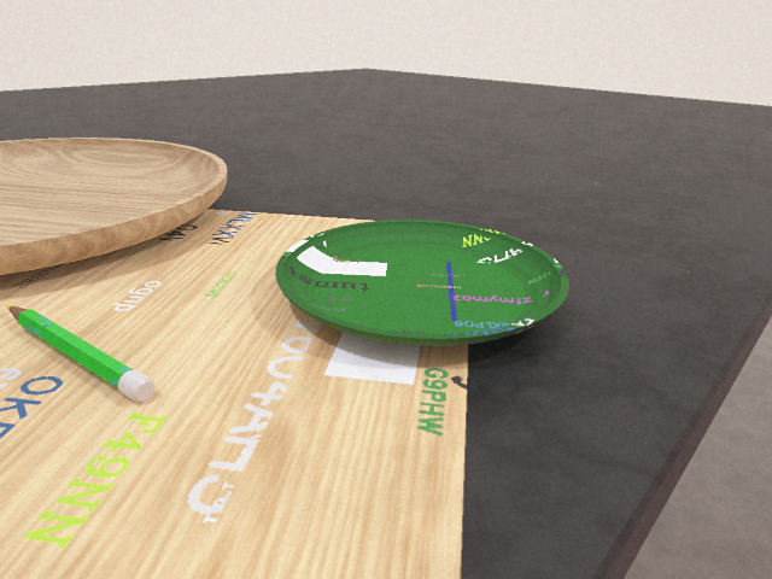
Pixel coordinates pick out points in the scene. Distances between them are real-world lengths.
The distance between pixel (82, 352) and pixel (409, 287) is 0.13 m.
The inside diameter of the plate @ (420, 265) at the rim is 0.12 m.
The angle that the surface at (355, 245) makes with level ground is 30°.
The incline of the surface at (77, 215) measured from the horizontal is 0°.
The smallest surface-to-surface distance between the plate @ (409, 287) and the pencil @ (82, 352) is 0.06 m.
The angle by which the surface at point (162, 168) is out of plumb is 61°.
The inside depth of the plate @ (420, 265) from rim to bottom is 0.01 m.
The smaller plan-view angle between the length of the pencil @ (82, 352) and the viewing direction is 55°.
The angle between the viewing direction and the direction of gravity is 64°.
